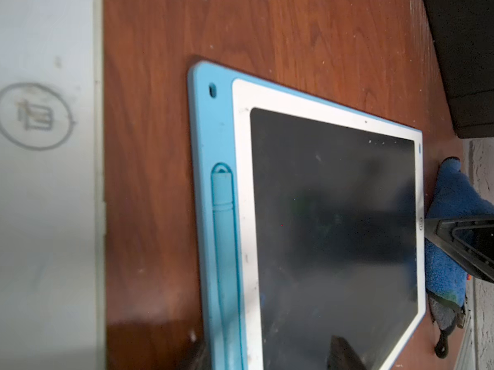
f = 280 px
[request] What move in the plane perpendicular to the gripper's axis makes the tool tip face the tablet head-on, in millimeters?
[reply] 19 millimetres to the right; 25 millimetres up
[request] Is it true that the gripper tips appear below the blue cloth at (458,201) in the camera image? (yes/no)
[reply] yes
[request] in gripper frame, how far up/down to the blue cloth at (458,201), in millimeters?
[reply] 65 millimetres down
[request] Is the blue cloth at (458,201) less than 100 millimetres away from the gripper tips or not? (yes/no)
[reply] no
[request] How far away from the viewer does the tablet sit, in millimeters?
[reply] 137 millimetres
